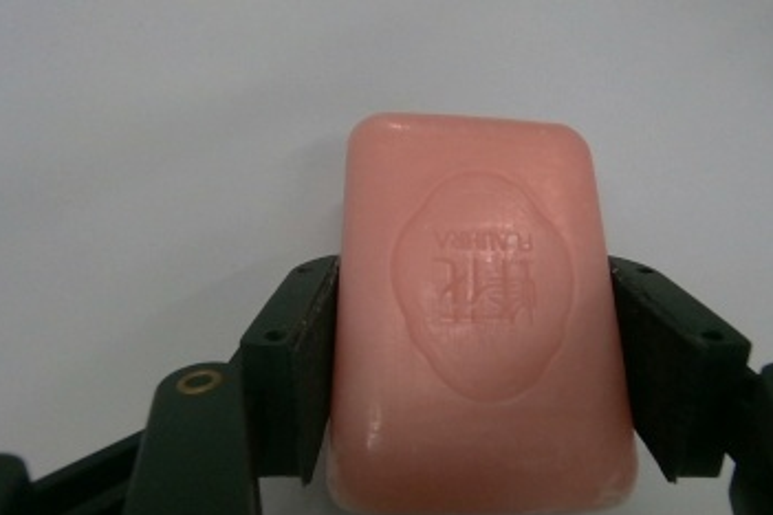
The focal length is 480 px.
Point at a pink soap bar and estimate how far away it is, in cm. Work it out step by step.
Location: (481, 320)
Endpoints: (340, 314), (613, 314)
Size in the image = 613 - 340 = 273 px
Physical size ≈ 4.7 cm
Depth = focal length * physical size / size in the image = 480 * 4.7 / 273 = 8.3 cm
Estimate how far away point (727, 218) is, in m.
0.134
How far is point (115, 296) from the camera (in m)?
0.110
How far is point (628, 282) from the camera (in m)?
0.085
